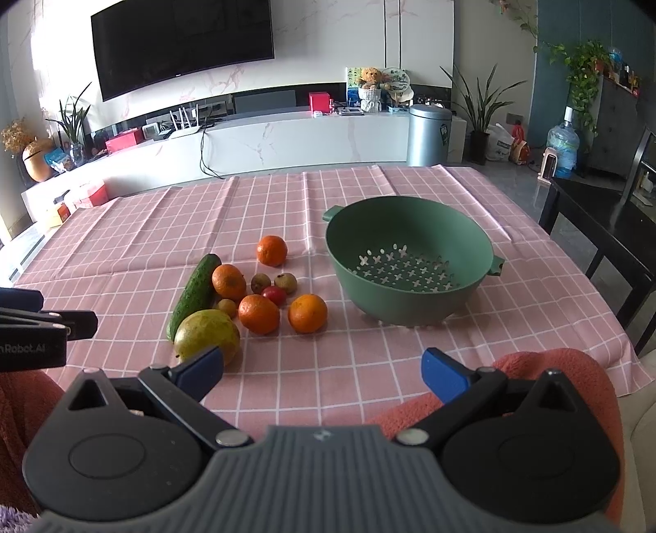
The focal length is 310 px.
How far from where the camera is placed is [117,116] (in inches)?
62.75

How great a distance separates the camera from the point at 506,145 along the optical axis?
5.969 feet

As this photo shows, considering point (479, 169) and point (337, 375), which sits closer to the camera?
point (337, 375)

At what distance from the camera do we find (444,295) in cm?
26.5

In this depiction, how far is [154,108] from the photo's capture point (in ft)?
5.332

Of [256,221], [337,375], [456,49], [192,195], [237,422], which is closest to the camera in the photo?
[237,422]

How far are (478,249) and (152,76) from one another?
6.698 feet

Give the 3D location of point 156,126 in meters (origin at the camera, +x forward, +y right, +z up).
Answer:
(1.679, -1.142, 1.021)

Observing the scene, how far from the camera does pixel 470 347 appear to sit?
308 mm

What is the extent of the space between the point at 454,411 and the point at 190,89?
2168 millimetres

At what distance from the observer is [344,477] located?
0.045m

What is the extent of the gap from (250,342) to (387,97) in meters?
1.897

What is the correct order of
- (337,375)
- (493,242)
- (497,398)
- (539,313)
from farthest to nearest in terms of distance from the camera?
1. (493,242)
2. (539,313)
3. (337,375)
4. (497,398)

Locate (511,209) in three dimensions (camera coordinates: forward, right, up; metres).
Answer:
(0.547, 0.392, 0.140)

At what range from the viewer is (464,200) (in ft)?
1.879

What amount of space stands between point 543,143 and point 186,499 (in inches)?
117.59

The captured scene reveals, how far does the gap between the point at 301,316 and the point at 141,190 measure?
1.962 meters

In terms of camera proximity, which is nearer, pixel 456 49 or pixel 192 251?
pixel 192 251

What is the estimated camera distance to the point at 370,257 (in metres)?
0.429

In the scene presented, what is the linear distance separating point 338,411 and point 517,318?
0.830 ft

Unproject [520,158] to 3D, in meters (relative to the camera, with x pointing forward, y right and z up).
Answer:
(1.871, 1.503, 0.897)

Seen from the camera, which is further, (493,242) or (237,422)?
(493,242)

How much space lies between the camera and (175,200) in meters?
0.633
